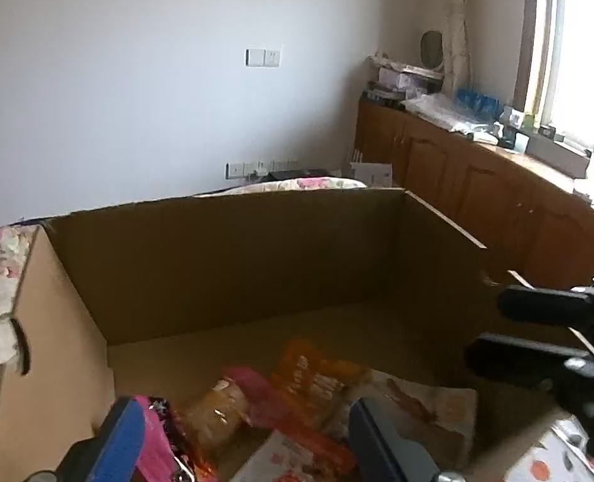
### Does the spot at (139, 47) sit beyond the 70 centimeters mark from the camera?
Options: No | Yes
Yes

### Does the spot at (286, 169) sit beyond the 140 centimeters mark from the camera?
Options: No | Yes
Yes

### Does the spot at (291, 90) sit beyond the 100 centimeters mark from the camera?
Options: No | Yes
Yes

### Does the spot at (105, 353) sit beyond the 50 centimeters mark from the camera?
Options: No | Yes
No

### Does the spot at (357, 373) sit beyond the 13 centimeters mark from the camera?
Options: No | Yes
Yes

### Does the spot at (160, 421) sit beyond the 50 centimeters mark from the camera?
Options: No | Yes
No

